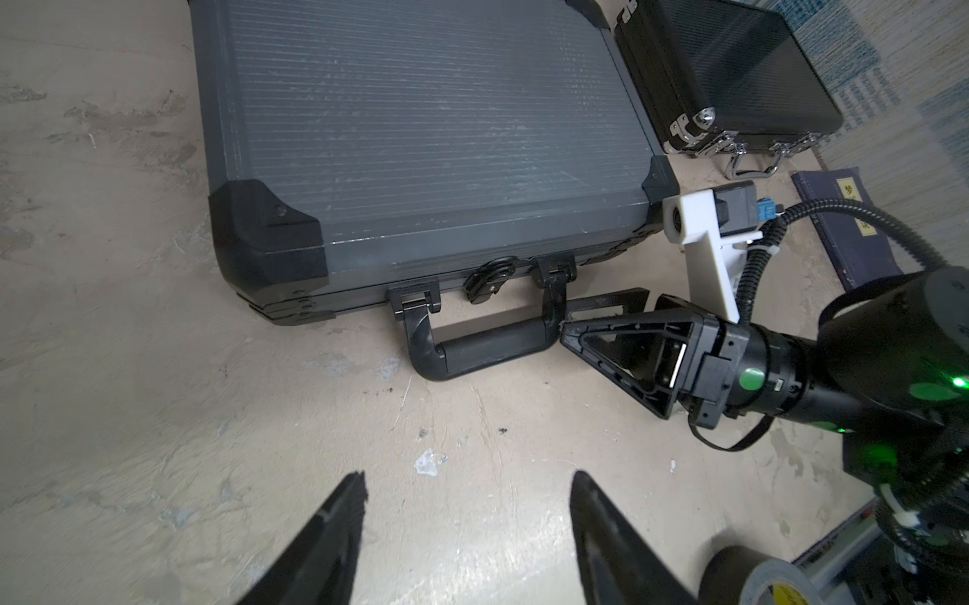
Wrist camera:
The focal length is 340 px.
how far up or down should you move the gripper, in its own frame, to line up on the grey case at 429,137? Shift 0.075 meters up.
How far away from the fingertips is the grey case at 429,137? I estimate 0.176 meters.
